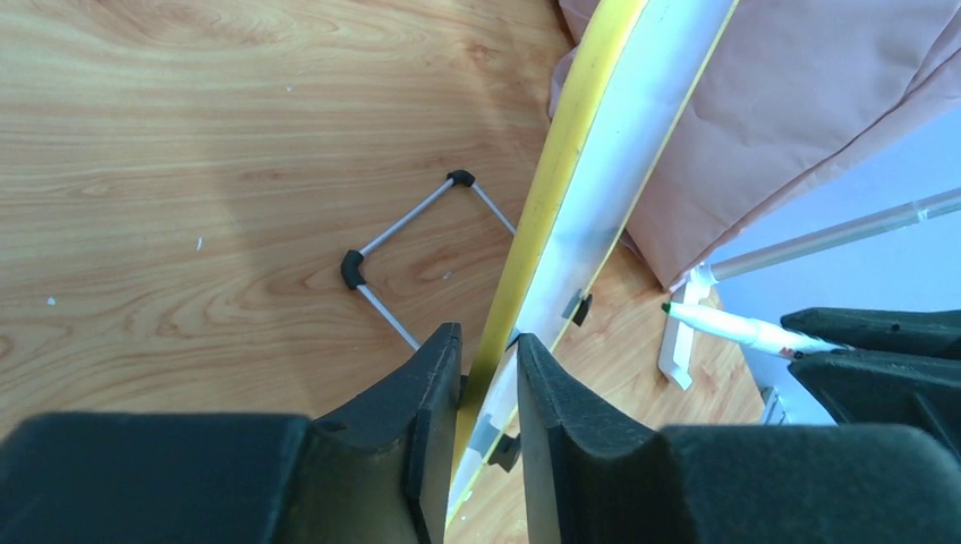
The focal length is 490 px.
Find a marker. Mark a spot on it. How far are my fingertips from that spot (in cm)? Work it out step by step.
Where the fingertips would meet: pixel (486, 338), depth ≈ 14.9 cm
Marker: pixel (755, 333), depth ≈ 15.3 cm
Ahead = object depth - fingertip depth = 15.3 - 14.9 = 0.4 cm
Right of the fingertips ≈ 8.5 cm
Down from the fingertips ≈ -0.1 cm
Distance = sqrt(ahead^2 + right^2 + down^2) = sqrt(0.4^2 + 8.5^2 + (-0.1)^2) = 8.5 cm
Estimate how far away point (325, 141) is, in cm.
32.2
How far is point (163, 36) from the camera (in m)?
0.266
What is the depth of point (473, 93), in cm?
45.6
